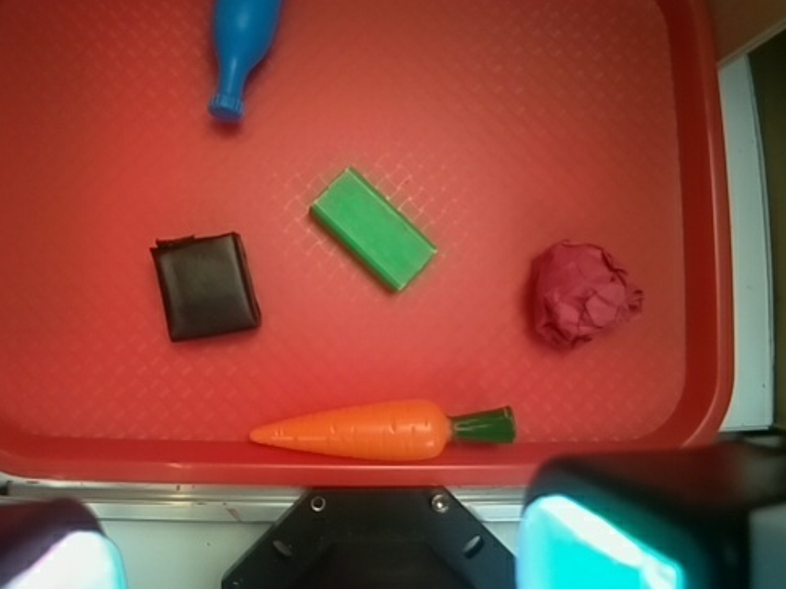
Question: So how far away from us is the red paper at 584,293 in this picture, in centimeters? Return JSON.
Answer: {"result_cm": 23.3}

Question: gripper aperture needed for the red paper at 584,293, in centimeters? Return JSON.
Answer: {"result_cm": 4.6}

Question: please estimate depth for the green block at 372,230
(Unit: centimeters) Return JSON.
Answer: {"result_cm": 25.7}

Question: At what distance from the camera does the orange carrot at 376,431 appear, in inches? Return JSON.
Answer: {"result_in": 9.8}

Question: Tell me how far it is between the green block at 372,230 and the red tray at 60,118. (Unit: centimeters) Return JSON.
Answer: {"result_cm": 16.9}

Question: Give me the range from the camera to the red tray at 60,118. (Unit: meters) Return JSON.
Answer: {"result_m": 0.266}

